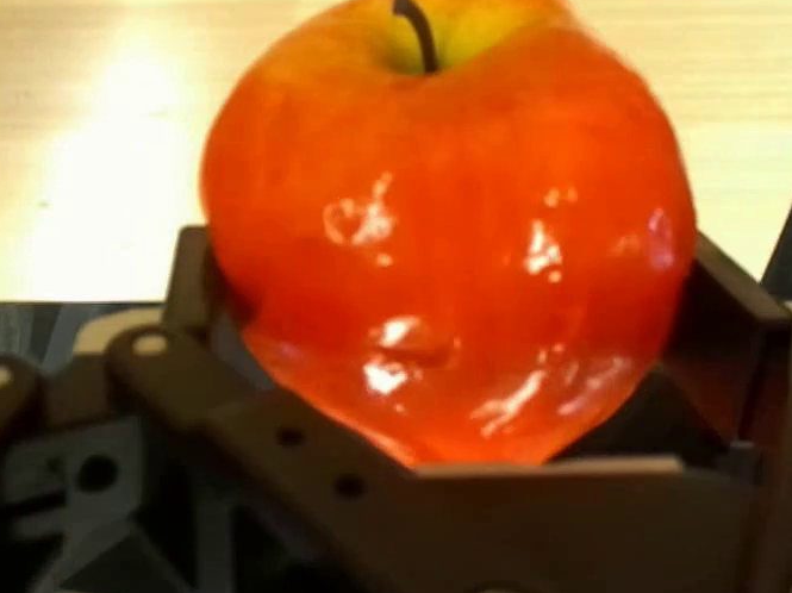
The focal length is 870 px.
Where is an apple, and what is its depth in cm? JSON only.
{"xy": [444, 241], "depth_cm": 12.1}
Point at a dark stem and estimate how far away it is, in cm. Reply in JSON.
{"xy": [424, 37], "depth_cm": 14.9}
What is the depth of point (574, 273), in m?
0.124
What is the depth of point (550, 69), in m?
0.131
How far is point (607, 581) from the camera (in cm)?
8.0
